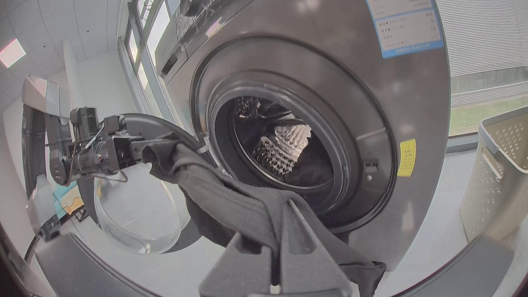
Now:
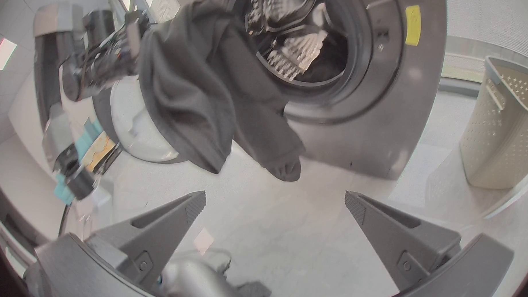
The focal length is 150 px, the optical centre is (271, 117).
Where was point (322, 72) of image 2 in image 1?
[310, 172]
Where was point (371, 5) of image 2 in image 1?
[360, 137]
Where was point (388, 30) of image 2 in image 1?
[378, 162]
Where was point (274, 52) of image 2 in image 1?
[264, 139]
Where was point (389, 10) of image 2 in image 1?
[380, 141]
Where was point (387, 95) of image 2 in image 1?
[377, 215]
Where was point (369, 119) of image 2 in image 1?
[358, 231]
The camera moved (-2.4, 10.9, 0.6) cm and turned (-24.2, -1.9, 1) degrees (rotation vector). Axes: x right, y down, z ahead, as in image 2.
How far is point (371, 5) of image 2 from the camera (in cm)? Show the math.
Match in image 1: (360, 137)
Lens distortion: too large to triangulate
Estimated depth ≈ 15.2 cm
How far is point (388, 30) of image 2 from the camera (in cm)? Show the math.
Match in image 1: (378, 162)
Lens distortion: too large to triangulate
Estimated depth ≈ 16.0 cm
